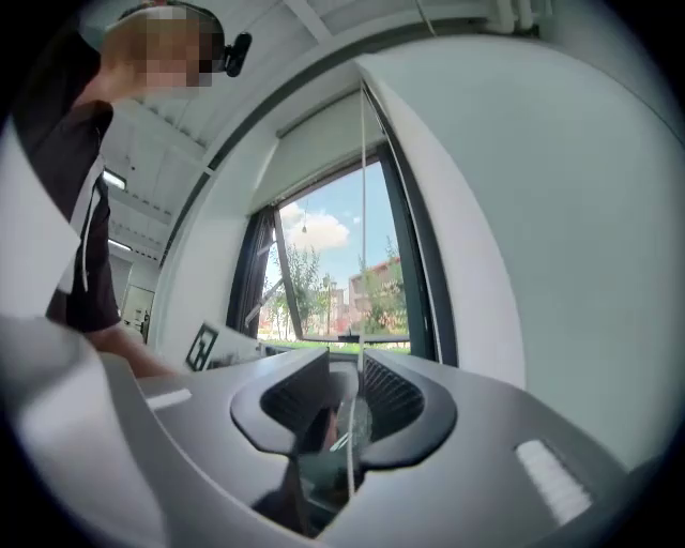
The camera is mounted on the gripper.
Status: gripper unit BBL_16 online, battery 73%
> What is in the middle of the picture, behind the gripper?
An open window
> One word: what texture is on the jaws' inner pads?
Ribbed
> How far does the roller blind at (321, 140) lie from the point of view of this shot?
0.628 m
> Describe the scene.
A grey gripper with black jaws points toward an open, dark-framed window in a white room. Outside are greenery, buildings and a blue sky with clouds. A person in dark clothing, wearing a device on their head, stands at the left.
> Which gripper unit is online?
BBL_16
